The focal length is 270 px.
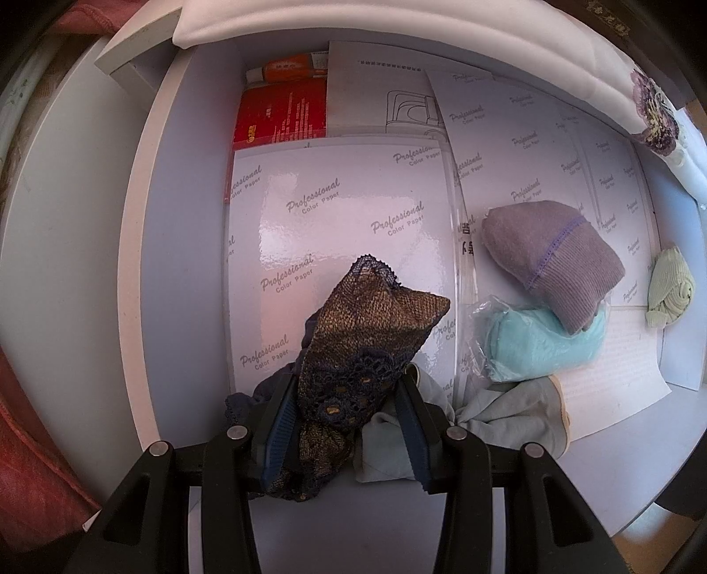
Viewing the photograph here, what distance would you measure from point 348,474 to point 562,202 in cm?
22.3

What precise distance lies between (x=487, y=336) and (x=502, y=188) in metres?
0.092

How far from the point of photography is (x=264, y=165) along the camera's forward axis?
0.474 feet

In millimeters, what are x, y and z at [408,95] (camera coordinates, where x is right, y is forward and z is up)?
(42, 142, 138)

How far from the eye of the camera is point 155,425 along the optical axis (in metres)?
0.075

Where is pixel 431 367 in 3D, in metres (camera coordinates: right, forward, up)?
(0.047, 0.141, -0.037)

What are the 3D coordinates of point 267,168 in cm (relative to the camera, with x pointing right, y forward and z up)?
(-4.7, 14.4, 7.9)

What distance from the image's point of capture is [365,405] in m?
0.103

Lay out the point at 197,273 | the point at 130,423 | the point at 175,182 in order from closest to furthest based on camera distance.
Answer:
the point at 175,182
the point at 197,273
the point at 130,423

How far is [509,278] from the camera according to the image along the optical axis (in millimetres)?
140

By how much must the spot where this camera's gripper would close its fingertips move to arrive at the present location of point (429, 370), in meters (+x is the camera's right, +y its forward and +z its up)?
(0.046, 0.011, -0.004)

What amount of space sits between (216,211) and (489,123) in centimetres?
18.6

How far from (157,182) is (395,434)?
5.79 inches

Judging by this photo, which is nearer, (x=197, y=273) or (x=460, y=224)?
(x=197, y=273)

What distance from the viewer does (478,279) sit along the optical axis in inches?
5.57

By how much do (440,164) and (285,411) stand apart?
153 millimetres

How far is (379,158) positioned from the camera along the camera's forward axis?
0.469 ft

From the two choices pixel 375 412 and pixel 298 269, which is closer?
pixel 375 412

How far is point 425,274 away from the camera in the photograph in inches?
5.64

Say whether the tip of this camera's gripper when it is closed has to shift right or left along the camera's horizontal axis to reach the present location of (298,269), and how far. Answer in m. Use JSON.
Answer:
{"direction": "left", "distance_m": 0.026}

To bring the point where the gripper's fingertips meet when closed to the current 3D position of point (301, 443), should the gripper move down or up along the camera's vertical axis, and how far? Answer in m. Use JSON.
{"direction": "down", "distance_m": 0.027}

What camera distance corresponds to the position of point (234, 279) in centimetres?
14.6

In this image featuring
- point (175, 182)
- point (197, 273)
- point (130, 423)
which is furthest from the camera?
point (130, 423)

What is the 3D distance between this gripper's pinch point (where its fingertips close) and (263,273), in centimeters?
6.9

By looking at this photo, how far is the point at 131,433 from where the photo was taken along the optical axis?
0.136 metres

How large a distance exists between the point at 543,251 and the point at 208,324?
0.170m

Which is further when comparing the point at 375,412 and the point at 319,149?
the point at 319,149
